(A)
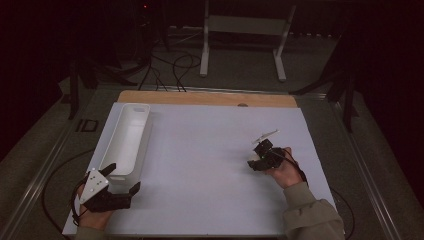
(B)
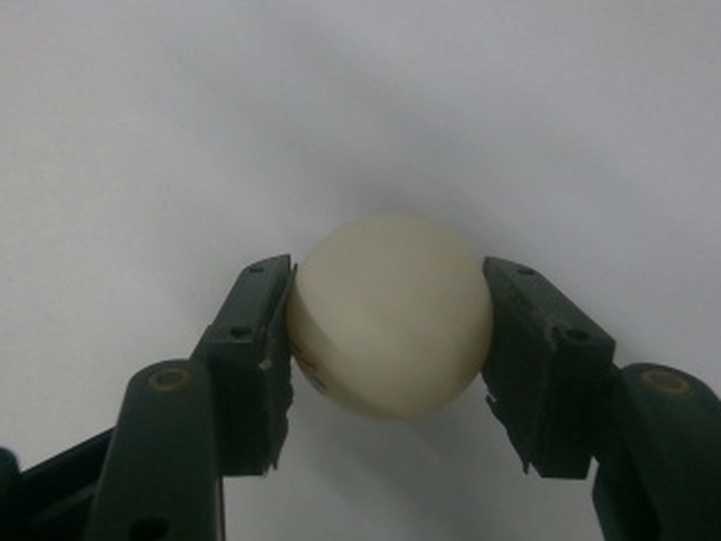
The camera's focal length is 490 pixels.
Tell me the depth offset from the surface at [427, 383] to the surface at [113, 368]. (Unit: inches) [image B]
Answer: Approx. 2.4 in
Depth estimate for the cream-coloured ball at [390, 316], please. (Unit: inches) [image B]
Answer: Approx. 2.7 in
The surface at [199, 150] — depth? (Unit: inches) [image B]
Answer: Approx. 5.8 in
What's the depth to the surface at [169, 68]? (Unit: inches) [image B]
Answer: Approx. 5.9 in
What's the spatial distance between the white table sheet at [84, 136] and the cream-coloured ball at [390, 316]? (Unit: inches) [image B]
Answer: Approx. 4.9 in
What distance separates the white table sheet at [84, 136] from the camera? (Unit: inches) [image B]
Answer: Approx. 5.7 in
